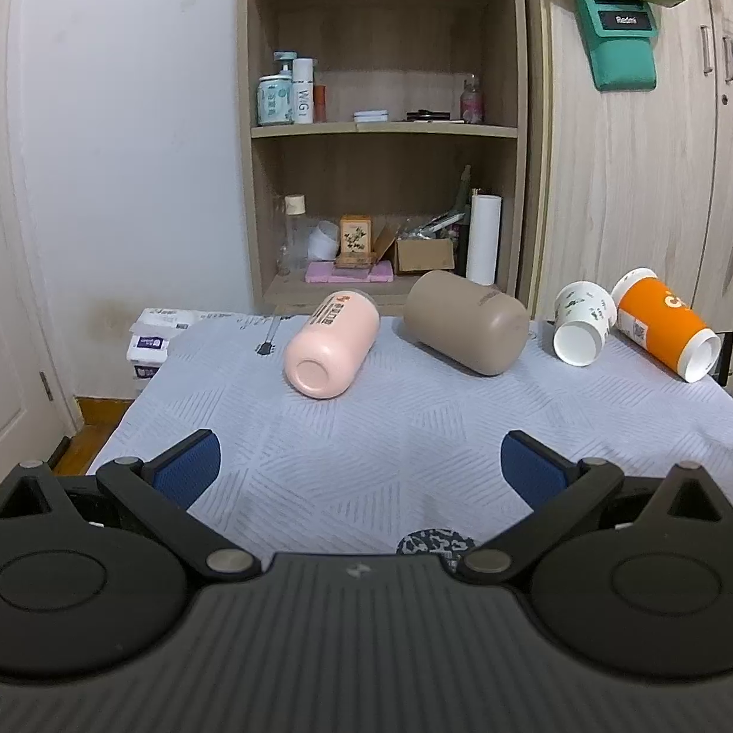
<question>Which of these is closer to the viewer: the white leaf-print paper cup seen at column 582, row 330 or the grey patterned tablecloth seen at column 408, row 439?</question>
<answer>The grey patterned tablecloth, I think.</answer>
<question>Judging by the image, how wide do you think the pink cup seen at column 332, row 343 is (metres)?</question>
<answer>Best guess: 0.059 metres.</answer>
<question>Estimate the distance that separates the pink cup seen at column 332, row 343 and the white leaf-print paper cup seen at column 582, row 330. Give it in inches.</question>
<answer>~9.5 inches</answer>
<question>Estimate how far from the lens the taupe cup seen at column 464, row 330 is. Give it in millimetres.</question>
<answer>373 millimetres, roughly.</answer>
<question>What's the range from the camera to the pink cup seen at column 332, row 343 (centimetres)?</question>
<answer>Looks like 34.2 centimetres.</answer>
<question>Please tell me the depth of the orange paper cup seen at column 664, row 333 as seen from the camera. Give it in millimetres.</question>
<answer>377 millimetres or so.</answer>
